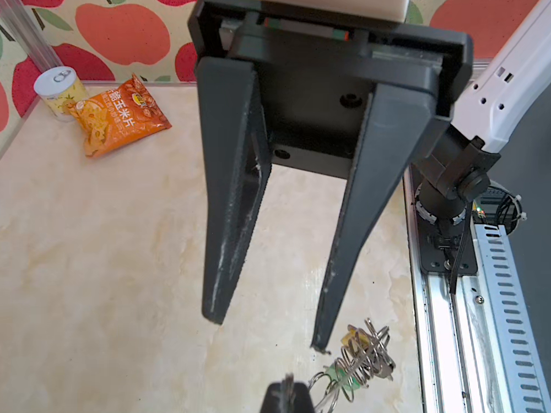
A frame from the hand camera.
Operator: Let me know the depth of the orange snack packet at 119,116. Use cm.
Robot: 64.5 centimeters
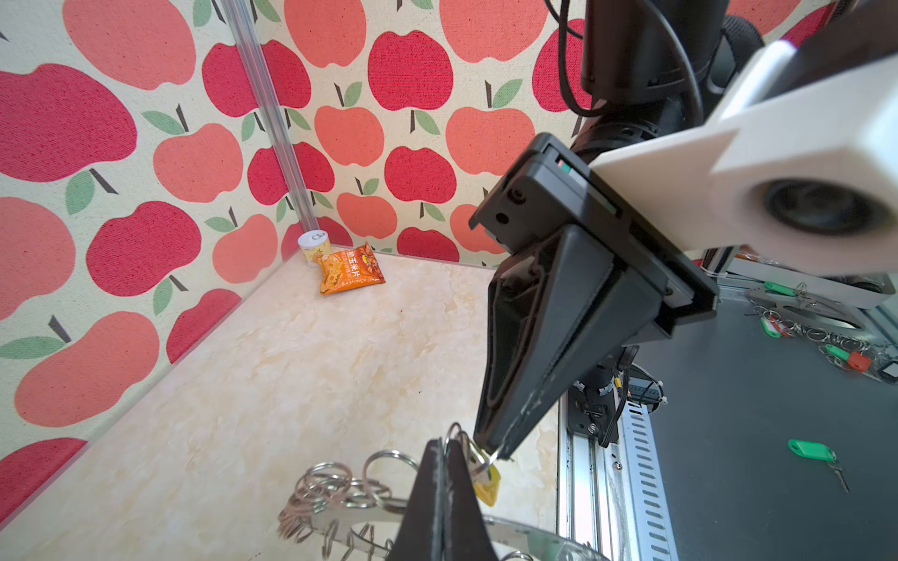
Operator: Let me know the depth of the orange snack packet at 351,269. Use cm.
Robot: 74.4 centimeters
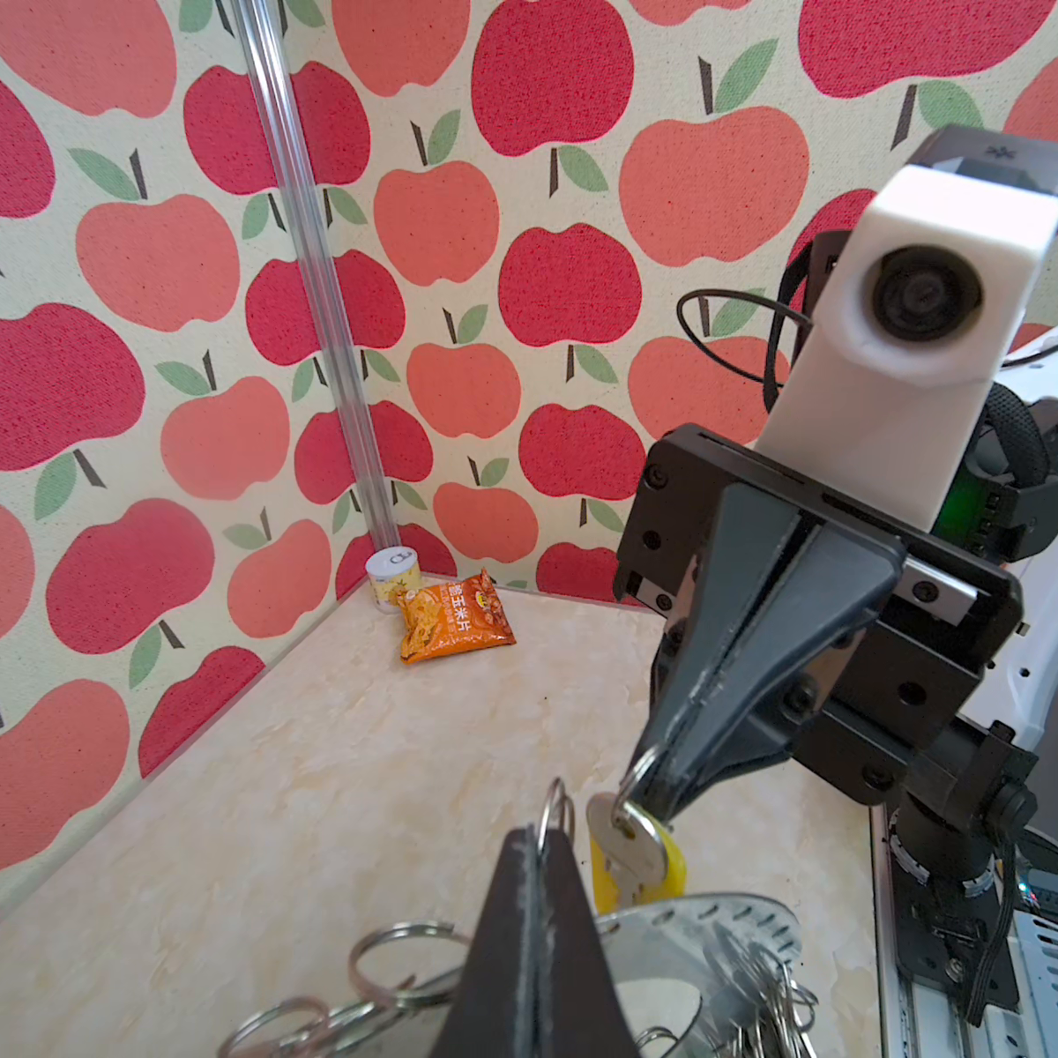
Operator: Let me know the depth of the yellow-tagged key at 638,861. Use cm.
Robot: 11.5 centimeters
